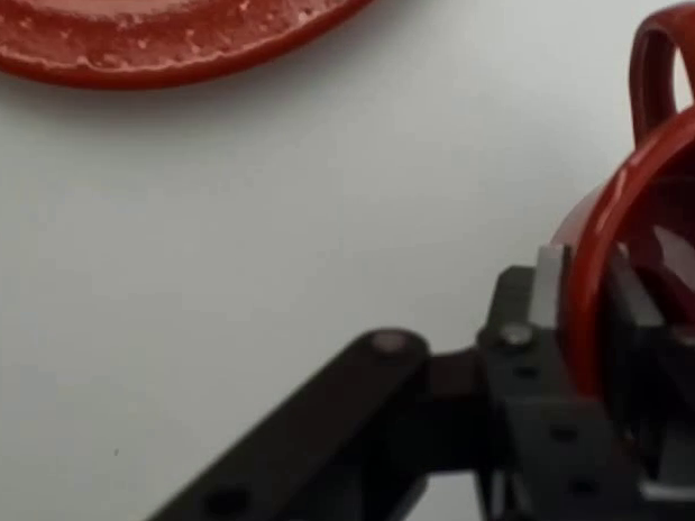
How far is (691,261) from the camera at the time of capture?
0.220m

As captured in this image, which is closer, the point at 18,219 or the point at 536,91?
the point at 536,91

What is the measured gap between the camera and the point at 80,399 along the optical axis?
29.1 centimetres

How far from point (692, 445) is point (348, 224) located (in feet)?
0.558

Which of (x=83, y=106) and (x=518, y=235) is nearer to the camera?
(x=518, y=235)

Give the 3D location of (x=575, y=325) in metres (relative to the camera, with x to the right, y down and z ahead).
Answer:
(0.040, 0.011, 0.143)

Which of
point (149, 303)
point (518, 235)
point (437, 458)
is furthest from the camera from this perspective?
point (149, 303)

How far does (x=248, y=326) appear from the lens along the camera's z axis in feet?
0.920

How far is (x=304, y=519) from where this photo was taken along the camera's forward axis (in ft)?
0.308

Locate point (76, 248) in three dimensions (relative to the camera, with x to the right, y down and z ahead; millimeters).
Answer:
(-92, -4, 293)

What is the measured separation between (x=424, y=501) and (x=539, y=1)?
0.168 meters

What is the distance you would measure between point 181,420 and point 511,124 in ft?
0.484

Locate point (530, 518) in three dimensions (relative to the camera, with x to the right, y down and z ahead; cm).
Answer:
(2.0, 2.8, 8.9)

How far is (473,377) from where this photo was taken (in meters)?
0.126

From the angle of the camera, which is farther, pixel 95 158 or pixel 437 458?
pixel 95 158

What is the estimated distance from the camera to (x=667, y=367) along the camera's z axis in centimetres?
12.6

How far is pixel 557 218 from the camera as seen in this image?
0.261 metres

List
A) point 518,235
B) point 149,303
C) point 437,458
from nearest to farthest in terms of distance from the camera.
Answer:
point 437,458 → point 518,235 → point 149,303

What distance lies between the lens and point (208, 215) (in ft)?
0.933

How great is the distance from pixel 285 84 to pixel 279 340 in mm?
87

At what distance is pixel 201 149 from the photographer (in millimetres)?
286

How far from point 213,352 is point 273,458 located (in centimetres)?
18.6

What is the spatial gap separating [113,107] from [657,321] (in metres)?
0.215
